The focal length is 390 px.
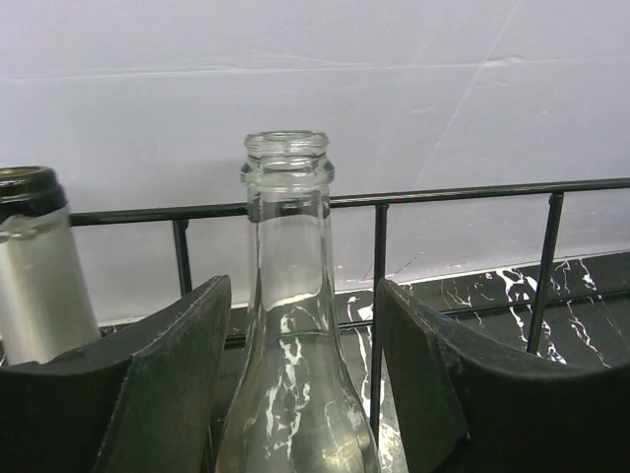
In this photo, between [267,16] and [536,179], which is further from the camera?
[536,179]

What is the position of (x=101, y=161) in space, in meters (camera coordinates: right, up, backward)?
(-0.096, 0.037, -0.179)

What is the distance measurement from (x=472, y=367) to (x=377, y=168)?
0.562 ft

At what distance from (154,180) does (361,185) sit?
11.8cm

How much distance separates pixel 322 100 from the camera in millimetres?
172

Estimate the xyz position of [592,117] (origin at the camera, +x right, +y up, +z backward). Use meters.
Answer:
(0.164, 0.070, -0.219)

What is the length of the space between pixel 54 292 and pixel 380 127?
0.156m

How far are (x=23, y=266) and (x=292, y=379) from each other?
3.72 inches

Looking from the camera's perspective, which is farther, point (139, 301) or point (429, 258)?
point (429, 258)

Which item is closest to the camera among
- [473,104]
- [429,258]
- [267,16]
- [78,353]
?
[78,353]

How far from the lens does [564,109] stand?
0.208 m

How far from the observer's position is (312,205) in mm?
128

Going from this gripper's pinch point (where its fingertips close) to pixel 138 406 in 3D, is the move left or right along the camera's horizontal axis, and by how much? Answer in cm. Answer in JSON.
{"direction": "left", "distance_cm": 2.8}

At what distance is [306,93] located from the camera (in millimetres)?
167

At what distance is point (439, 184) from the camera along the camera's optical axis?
0.249 meters

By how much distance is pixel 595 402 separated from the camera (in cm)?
4.0

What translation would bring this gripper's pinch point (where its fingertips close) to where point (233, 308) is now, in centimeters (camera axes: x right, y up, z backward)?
(-6.4, -4.3, -19.5)

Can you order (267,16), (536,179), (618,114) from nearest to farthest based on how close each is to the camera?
(267,16), (618,114), (536,179)

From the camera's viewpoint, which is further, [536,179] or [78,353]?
[536,179]

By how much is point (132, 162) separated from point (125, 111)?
3.0cm

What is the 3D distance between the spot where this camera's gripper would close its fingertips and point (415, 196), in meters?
0.062

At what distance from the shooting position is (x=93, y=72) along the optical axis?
0.141m

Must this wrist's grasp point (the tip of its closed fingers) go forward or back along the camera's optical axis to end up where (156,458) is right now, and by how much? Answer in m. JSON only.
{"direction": "back", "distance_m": 0.071}

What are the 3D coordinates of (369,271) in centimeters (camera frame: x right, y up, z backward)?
(5.7, -2.9, -35.3)

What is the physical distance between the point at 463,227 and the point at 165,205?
229 millimetres

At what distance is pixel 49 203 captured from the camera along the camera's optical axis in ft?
0.386

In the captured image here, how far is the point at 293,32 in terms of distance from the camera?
0.465ft
